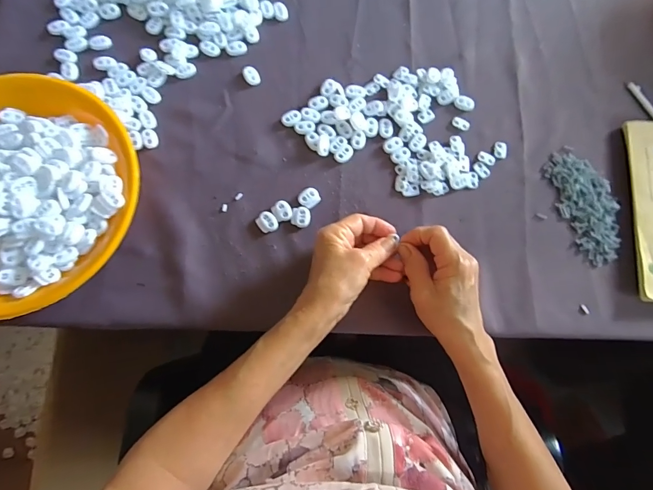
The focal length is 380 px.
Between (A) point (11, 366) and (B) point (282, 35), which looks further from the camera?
(A) point (11, 366)

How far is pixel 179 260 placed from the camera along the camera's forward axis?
0.397 metres

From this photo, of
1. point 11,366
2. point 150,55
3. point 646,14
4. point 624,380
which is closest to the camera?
point 150,55

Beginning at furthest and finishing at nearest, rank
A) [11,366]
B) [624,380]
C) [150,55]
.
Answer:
1. [11,366]
2. [624,380]
3. [150,55]

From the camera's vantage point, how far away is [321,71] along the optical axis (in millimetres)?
450

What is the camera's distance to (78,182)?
0.373 meters

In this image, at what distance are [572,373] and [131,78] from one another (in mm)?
951

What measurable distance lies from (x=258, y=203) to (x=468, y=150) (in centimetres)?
24.7

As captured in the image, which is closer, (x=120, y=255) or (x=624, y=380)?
(x=120, y=255)

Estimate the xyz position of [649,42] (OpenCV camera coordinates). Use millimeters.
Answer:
(424, -265, 493)

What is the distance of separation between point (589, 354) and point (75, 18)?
3.365 ft

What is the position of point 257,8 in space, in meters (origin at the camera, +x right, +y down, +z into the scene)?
(-0.084, -0.287, 0.464)

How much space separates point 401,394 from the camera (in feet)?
1.262

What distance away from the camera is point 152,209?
16.01 inches

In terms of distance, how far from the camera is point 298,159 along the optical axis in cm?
42.6

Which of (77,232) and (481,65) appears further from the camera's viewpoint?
(481,65)

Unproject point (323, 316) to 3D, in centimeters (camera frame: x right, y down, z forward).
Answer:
(-0.3, 6.1, 32.4)

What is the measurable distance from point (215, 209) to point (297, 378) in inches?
7.85

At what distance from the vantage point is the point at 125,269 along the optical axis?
0.394m

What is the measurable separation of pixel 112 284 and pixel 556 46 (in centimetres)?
59.7

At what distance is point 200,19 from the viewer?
45.4 centimetres

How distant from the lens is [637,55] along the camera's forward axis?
488mm

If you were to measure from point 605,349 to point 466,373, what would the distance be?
0.589 metres
